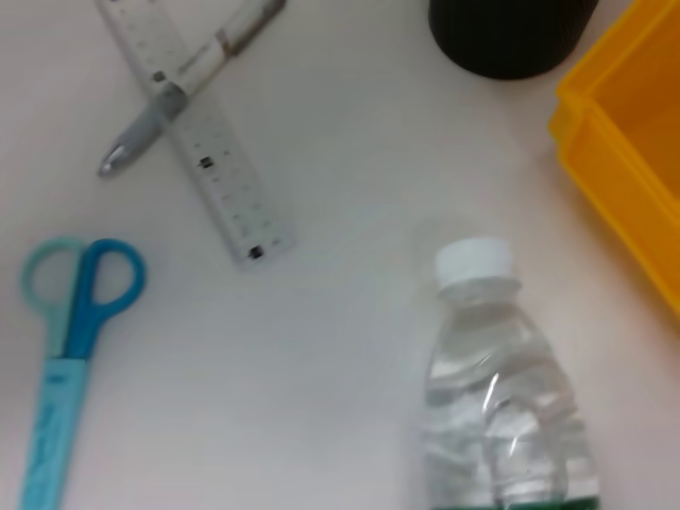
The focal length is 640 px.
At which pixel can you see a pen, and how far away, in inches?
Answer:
(185,85), 12.4 inches
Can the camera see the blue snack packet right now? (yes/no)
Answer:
no
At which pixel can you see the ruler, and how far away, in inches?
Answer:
(207,160), 12.0 inches
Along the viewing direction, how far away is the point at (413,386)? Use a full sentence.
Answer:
The distance from the camera to the point at (413,386) is 10.8 inches.
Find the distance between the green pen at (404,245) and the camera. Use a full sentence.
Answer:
I don't see the green pen anywhere in the frame.
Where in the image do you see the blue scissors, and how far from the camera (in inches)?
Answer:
(65,352), 10.8 inches
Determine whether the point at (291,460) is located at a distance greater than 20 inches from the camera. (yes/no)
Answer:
no
